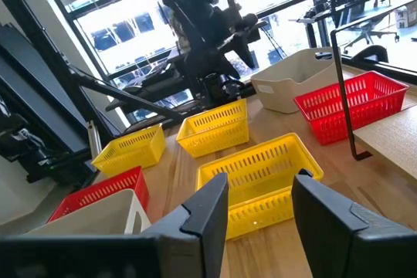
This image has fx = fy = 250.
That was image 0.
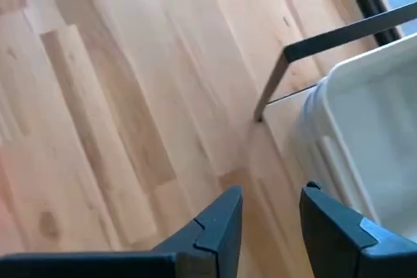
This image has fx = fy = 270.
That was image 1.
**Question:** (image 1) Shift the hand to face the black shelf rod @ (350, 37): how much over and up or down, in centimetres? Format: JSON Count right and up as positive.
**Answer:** {"right_cm": 5.9, "up_cm": 6.3}

